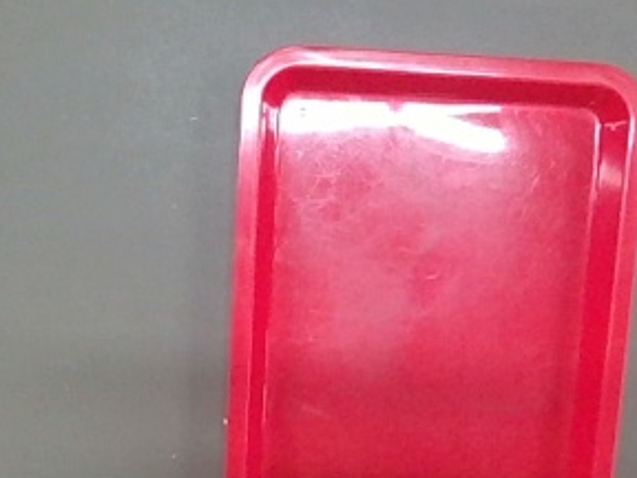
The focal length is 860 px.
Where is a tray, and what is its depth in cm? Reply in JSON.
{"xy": [439, 209], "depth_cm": 58.2}
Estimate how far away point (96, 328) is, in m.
0.60
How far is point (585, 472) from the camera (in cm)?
59.0
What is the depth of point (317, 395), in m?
0.60
